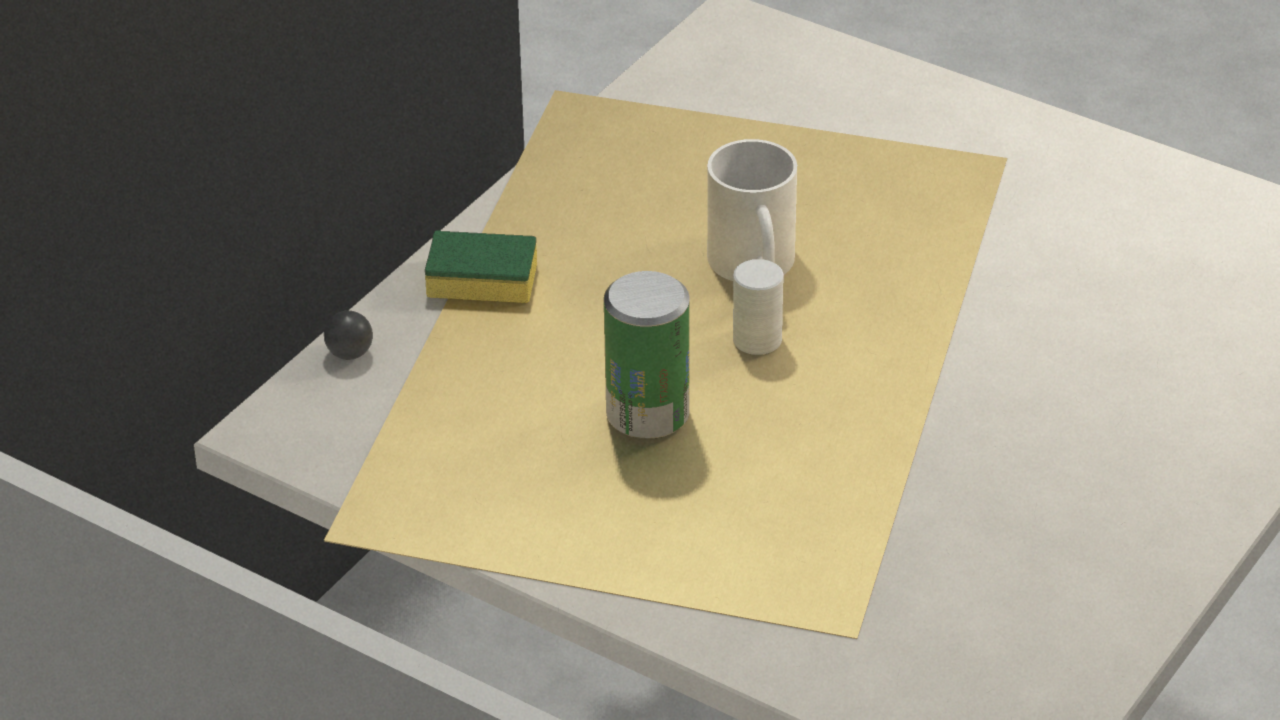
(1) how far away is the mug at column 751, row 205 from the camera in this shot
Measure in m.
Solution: about 2.57 m
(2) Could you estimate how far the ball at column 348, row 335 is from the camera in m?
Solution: about 2.53 m
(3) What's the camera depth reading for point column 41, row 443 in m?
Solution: about 2.72 m
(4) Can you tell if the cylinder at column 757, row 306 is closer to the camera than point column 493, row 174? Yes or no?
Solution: yes
